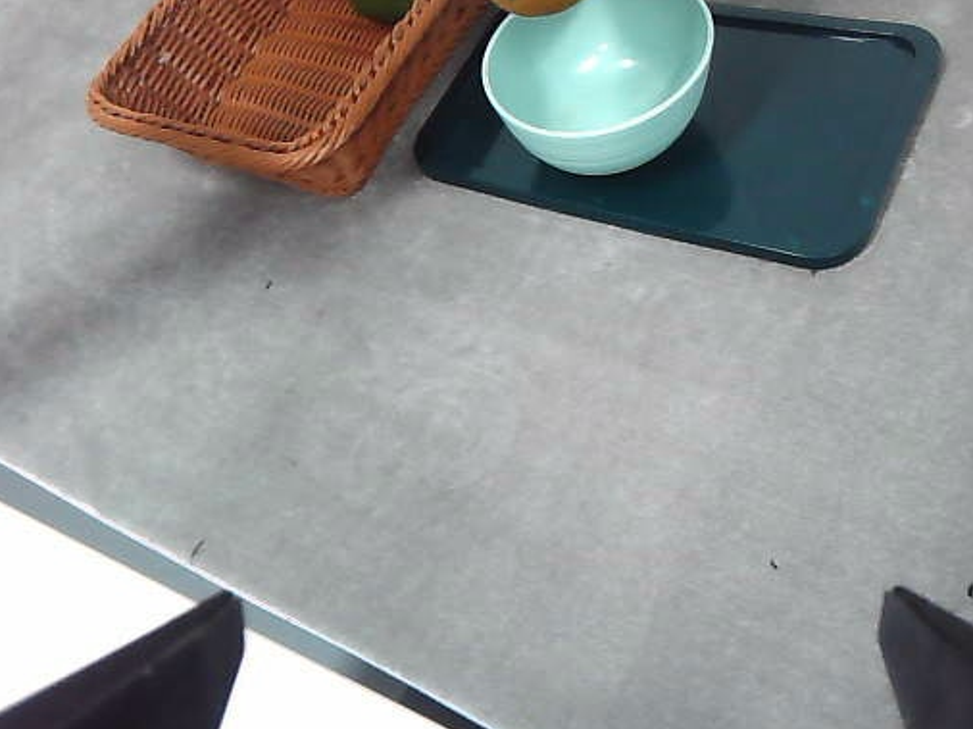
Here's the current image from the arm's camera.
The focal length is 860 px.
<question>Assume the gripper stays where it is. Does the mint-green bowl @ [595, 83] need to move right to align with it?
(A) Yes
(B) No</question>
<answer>B</answer>
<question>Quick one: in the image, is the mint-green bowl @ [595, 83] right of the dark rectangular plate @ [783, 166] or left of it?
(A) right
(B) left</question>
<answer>B</answer>
